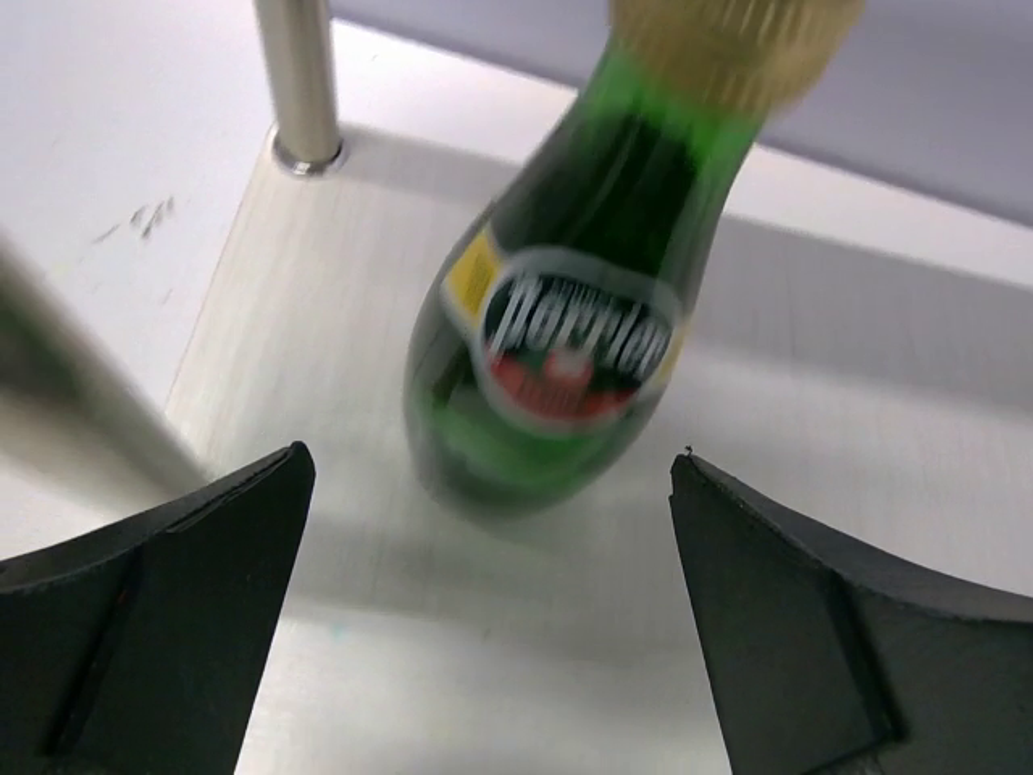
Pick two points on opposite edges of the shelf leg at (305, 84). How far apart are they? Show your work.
Actual size: about 2.3 cm
Edge pixels: (271, 89), (334, 80)
Size in pixels = sqrt((334 - 271)^2 + (89 - 80)^2) = 64 px
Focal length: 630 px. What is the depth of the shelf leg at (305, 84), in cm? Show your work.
Distance = focal length * actual size / size in pixels = 630 * 2.3 / 64 = 22.6 cm
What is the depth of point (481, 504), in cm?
20.7
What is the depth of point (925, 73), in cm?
36.0
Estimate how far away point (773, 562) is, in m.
0.09
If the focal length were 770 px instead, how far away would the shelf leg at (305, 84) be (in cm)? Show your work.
Distance = focal length * actual size / size in pixels = 770 * 2.3 / 64 = 27.7 cm
